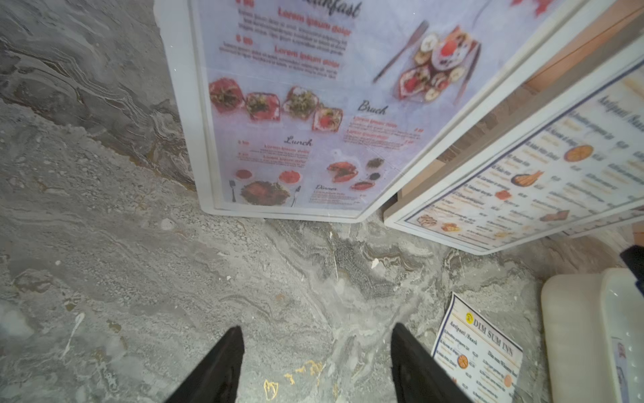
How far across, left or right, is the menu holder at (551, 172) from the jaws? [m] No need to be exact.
0.18 m to the right
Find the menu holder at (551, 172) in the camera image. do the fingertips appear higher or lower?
lower
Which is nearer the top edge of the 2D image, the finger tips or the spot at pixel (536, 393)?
the finger tips
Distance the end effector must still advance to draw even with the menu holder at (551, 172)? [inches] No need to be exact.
4 in
